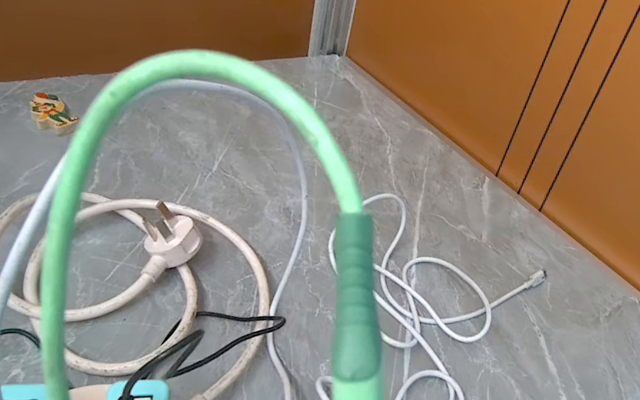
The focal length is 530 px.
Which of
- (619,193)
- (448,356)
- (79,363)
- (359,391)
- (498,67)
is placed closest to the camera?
(359,391)

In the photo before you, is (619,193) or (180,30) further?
(180,30)

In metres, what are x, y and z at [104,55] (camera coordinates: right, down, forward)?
(-0.232, -0.150, 0.667)

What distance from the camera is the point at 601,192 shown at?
537 mm

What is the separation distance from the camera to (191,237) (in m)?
0.405

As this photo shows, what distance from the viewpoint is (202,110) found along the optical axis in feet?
1.969

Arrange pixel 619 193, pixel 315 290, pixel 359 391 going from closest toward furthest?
1. pixel 359 391
2. pixel 315 290
3. pixel 619 193

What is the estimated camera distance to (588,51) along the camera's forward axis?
52.1cm

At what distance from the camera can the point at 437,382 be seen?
36.8cm

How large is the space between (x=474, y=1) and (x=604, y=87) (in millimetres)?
193

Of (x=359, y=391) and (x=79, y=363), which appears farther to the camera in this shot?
(x=79, y=363)

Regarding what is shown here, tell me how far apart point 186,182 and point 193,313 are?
157mm

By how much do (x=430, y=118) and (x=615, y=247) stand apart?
30.1 centimetres

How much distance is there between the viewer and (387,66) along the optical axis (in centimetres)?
77.4

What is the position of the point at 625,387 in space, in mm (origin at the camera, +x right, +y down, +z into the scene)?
(252, 145, 388)

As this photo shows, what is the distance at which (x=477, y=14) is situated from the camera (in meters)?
0.628

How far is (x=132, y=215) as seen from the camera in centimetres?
44.4

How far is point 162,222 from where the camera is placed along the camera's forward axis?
39.7 centimetres

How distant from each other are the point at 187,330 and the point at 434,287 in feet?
0.663

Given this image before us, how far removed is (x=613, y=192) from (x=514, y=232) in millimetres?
120

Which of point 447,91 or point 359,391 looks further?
point 447,91

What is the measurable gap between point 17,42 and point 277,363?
44.3 cm

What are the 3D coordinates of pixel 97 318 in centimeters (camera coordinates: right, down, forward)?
(-14.0, 7.4, 37.7)
